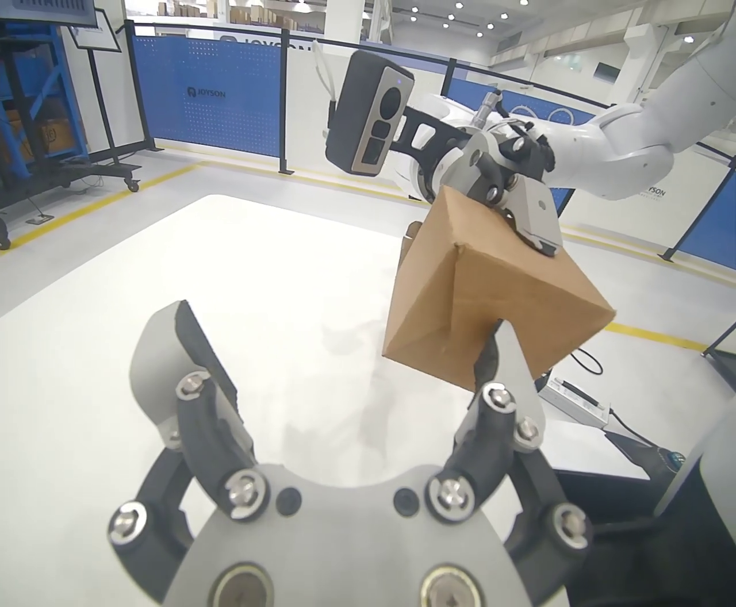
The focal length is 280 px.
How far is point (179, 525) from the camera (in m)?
0.07
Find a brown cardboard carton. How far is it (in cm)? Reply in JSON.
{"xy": [466, 272], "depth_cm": 11.4}
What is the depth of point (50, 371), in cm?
24.5
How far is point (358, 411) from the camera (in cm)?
28.0
